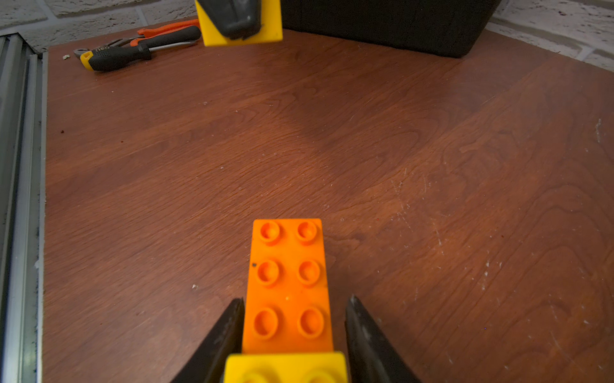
i need the depth for the small yellow lego brick near (267, 364) -> approximately 5.8cm
Tell me the sideways distance I'd have to cover to line up with the small yellow lego brick near (267, 364). -> 0.8cm left
Estimate the distance from the fingertips to the orange block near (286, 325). -> approximately 2.4cm
